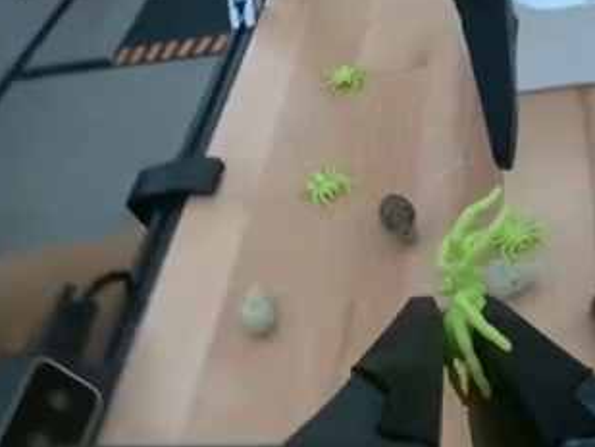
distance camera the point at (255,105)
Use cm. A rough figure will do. 42
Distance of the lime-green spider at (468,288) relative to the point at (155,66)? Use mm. 2133
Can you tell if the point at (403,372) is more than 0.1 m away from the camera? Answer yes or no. no
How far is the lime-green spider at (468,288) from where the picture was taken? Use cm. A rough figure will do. 9
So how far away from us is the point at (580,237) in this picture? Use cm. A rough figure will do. 28
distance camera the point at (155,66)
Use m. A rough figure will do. 2.10
